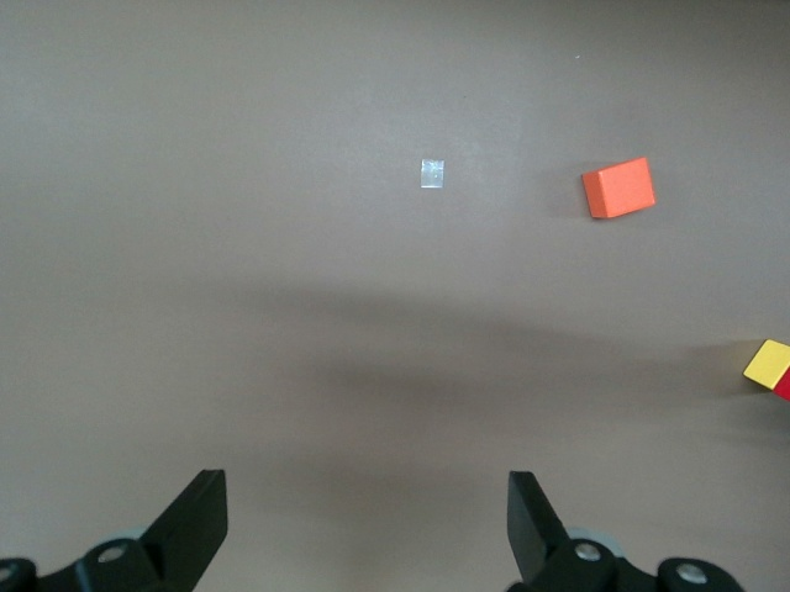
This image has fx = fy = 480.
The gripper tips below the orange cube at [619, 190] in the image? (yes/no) Yes.
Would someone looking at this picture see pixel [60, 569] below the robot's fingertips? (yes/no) Yes.
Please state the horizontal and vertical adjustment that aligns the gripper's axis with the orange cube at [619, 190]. Right: 0.232 m, up: 0.146 m.
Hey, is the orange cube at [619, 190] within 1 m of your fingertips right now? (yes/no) Yes.
